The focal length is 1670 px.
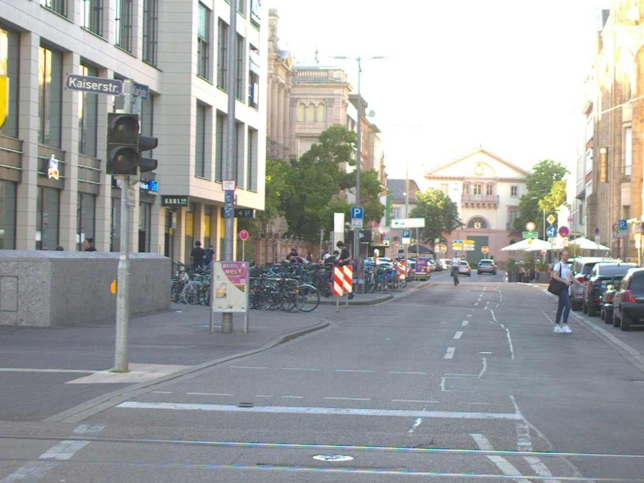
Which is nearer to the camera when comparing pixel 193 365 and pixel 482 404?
pixel 482 404

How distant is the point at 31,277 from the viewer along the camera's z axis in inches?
1171

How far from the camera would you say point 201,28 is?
71.8 m

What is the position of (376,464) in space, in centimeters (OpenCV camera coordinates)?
(43, 175, 1321)

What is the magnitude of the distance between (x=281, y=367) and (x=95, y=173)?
35052 millimetres

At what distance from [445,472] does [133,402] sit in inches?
204

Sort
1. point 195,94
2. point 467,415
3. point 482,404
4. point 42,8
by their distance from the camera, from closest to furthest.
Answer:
point 467,415 < point 482,404 < point 42,8 < point 195,94

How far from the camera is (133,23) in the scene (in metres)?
62.6

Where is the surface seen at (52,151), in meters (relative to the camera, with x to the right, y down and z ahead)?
(-8.47, -2.81, 52.55)

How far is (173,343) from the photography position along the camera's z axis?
28239 millimetres

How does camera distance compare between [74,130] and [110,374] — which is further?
[74,130]

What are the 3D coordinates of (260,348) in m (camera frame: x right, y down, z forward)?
(-1.02, 1.77, 27.71)

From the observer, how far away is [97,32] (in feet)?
190

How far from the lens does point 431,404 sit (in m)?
18.3

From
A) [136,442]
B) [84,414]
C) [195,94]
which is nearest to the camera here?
[136,442]

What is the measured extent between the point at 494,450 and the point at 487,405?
457 cm

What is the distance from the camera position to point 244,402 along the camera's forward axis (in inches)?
693

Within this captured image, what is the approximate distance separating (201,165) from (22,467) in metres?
59.7

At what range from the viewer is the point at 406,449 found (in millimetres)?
14017

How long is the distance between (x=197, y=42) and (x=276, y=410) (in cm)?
5618

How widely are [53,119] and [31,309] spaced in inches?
929

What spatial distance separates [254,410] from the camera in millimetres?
16738

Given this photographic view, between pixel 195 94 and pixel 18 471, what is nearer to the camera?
pixel 18 471
